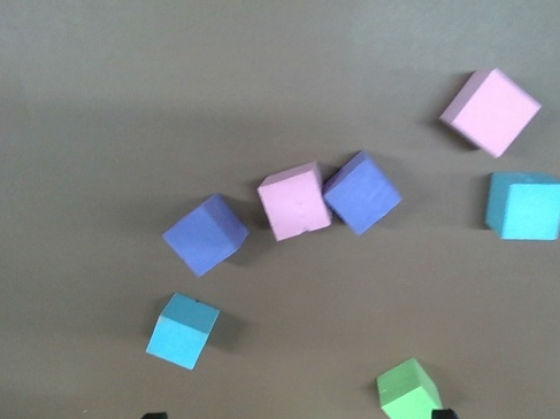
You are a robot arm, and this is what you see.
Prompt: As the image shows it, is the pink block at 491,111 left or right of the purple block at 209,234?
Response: right

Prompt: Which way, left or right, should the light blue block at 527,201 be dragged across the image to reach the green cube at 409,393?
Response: left

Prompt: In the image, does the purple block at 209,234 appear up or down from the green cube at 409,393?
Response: up

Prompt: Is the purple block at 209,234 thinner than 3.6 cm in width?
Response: no

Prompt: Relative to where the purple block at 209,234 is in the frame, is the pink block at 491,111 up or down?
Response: up

